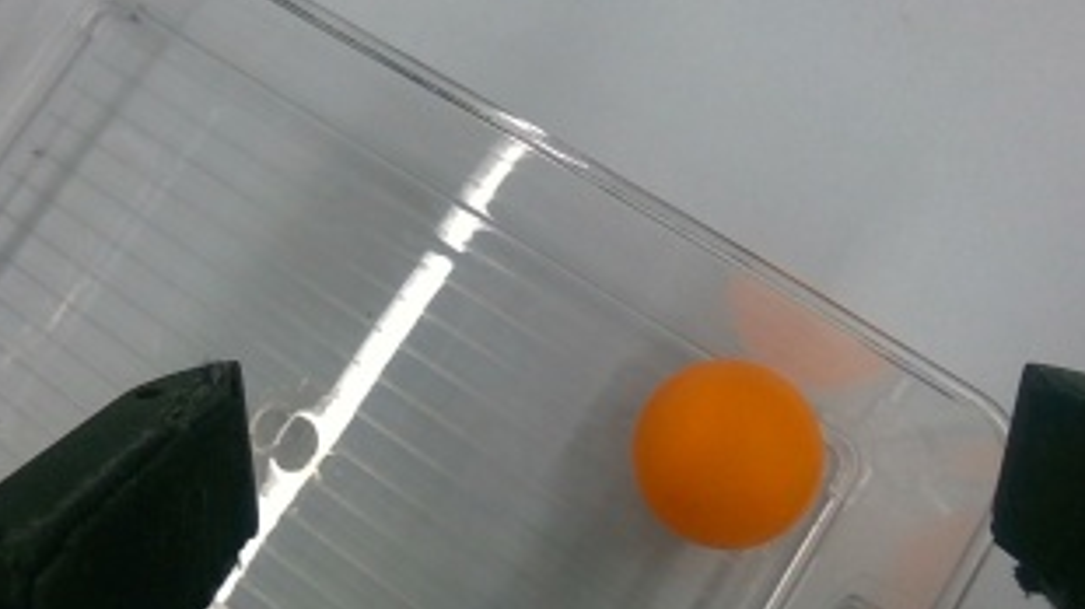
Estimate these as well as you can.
- Let's figure out how wide the orange ball is.
[A] 0.019 meters
[B] 0.039 meters
[C] 0.083 meters
[D] 0.173 meters
- [B] 0.039 meters
